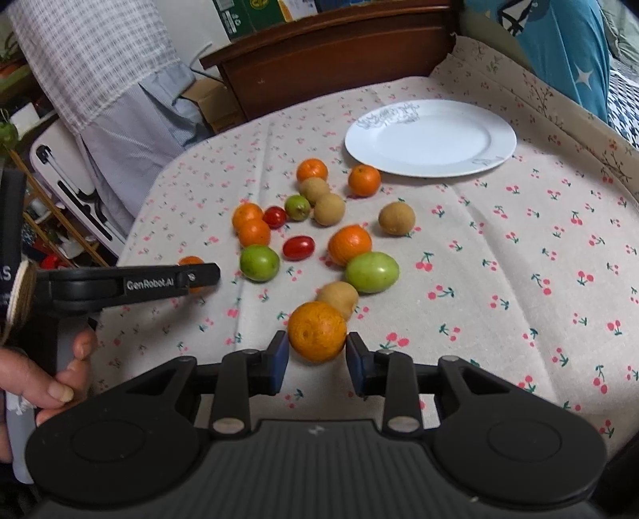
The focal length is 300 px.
Suppose the picture is shown in a mirror. Does the white plate @ (x=427, y=137) then appear on the left? -> yes
Which side of the image centre is crowded by the cherry-print cloth @ (x=518, y=260), right or left? -> right
After turning this image 90 degrees to the right, is the white plate @ (x=427, y=137) in the bottom or top half? -> bottom
